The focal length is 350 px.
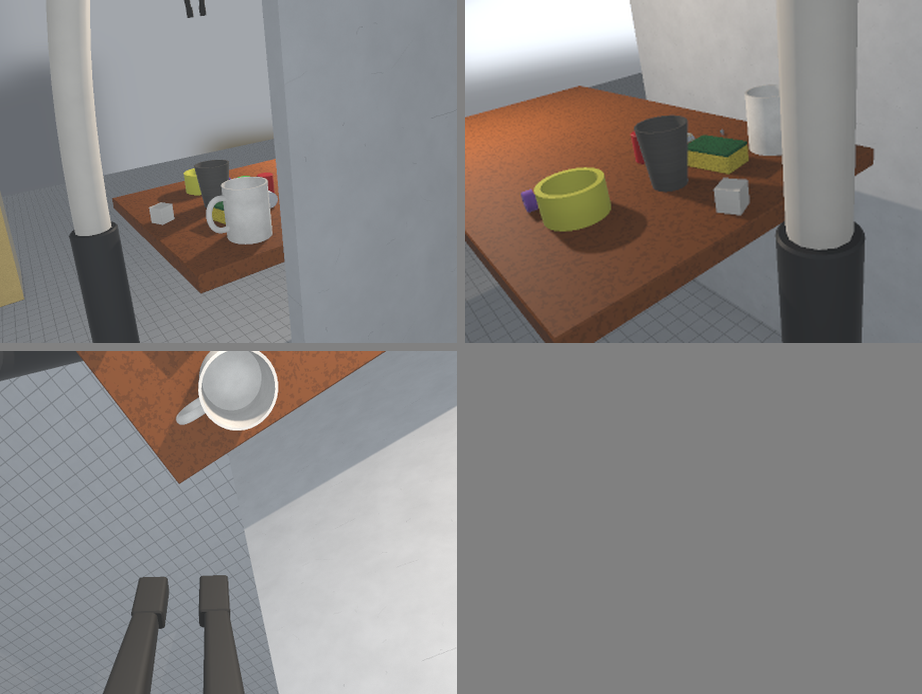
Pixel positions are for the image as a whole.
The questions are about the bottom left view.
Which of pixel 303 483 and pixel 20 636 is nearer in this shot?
pixel 303 483

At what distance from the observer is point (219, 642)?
9.1cm

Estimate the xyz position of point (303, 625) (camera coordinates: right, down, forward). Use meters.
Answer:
(0.106, 0.147, 0.494)

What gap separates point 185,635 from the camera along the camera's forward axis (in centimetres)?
177.7

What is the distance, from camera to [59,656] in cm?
178.7

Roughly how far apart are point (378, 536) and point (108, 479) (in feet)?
3.563

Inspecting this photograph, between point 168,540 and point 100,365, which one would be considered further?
point 168,540

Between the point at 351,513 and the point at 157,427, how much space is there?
0.372m

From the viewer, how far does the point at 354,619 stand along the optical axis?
17.90 inches

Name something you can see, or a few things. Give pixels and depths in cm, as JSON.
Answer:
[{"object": "mug", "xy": [234, 390], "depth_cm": 43.1}]

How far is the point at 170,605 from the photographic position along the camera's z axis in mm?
1674

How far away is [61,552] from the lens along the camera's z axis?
149.4cm

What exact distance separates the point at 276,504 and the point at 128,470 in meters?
0.751

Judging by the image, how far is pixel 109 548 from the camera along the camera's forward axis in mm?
1499

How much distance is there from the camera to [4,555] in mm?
1484

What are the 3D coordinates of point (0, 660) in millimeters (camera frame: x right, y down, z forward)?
(-1164, 704, 1775)

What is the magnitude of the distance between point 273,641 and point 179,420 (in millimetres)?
330

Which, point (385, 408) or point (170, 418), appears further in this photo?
point (385, 408)
